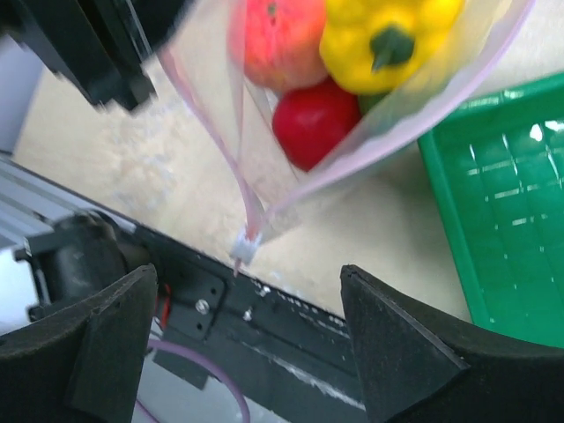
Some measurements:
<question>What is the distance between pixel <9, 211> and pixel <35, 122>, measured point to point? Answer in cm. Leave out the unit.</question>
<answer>12.6</answer>
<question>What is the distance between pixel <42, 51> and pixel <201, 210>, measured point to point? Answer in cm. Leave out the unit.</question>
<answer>32.5</answer>
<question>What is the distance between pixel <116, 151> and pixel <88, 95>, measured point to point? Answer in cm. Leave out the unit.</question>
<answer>38.4</answer>
